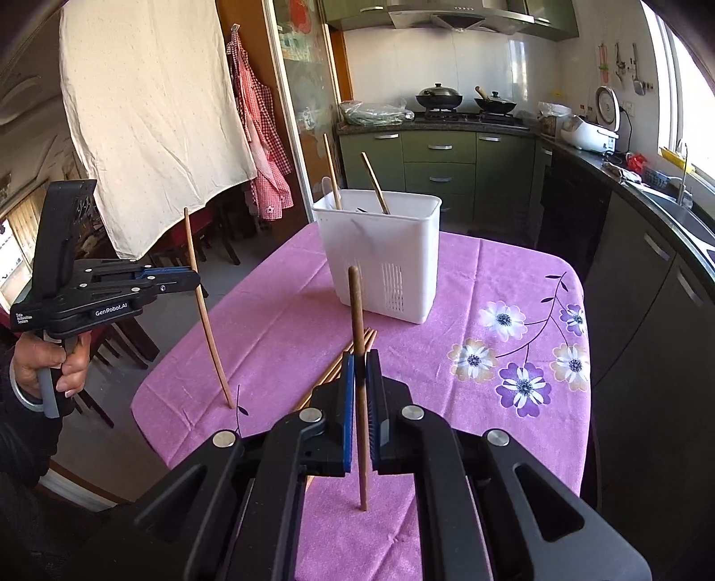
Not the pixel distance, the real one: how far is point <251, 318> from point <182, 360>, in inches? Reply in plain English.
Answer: From point <251, 318> to point <182, 360> it is 5 in.
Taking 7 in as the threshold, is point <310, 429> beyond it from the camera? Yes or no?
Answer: no
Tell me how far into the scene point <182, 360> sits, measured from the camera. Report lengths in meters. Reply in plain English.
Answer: Relative to the camera, point <182, 360> sits at a depth of 0.37 m.
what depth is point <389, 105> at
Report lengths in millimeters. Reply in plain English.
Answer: The distance between the lens and point <389, 105> is 1549 mm.
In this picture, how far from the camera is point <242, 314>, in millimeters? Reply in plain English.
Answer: The z-distance from the camera to point <242, 314> is 430 mm.
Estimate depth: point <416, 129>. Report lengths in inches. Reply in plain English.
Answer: Point <416, 129> is at a depth of 57 in.
